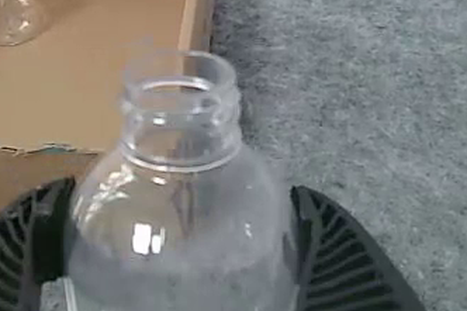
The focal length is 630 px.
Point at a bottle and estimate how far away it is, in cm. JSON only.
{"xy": [183, 235], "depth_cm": 10.9}
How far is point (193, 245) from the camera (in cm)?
10.9
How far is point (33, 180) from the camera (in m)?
0.23
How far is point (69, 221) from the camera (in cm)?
11.9
